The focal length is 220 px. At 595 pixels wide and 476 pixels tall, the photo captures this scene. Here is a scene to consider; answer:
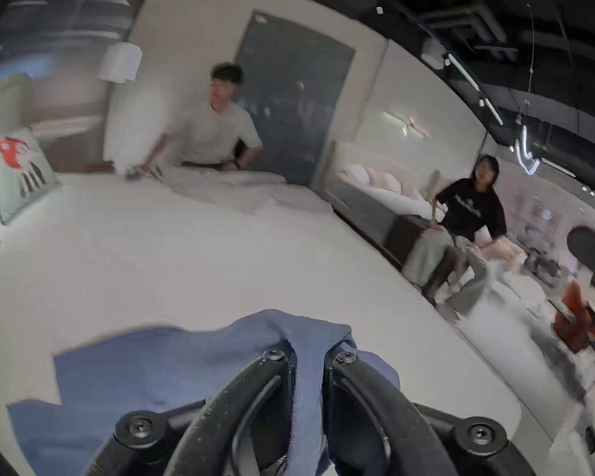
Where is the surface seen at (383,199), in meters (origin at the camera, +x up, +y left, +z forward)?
(0.402, -0.862, 2.127)

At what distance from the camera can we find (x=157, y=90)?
179.2 cm

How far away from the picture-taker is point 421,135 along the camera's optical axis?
10.667ft

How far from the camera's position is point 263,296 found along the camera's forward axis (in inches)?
18.42

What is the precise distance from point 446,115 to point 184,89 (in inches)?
168.28

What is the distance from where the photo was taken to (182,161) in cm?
135.3

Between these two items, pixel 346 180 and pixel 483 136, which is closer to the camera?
pixel 346 180

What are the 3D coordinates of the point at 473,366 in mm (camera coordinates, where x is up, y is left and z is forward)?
(-325, -442, 381)

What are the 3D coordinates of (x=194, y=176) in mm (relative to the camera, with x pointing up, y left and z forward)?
(307, 514, 1021)

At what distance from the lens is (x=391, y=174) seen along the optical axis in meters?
3.102

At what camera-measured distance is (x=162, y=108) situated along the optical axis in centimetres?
191.5

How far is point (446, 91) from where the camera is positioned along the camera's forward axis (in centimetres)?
292.0

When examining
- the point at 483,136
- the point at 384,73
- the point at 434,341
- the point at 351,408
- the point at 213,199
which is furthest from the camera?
the point at 483,136

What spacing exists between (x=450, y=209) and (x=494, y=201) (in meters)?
0.377

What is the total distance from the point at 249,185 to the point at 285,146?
1863 millimetres

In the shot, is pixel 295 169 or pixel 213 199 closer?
pixel 213 199

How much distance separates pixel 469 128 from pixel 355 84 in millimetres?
3089

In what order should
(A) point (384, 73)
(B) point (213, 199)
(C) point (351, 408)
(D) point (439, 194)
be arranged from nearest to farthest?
1. (C) point (351, 408)
2. (B) point (213, 199)
3. (D) point (439, 194)
4. (A) point (384, 73)

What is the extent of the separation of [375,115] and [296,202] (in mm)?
2689

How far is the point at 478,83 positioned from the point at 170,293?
4.207 metres

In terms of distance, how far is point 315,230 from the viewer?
0.868 metres

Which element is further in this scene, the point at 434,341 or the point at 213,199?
the point at 213,199

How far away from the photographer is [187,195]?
0.854 m
